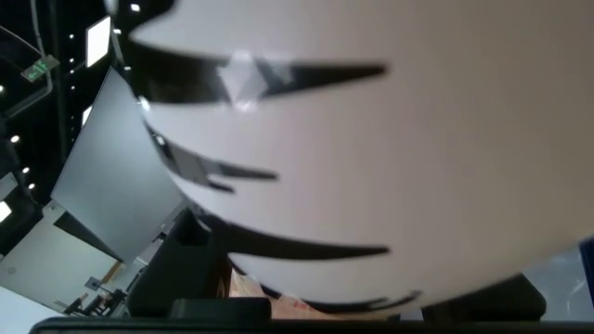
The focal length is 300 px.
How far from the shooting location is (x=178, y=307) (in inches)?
2.55

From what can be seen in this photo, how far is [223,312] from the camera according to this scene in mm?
63

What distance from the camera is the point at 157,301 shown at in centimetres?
6.7
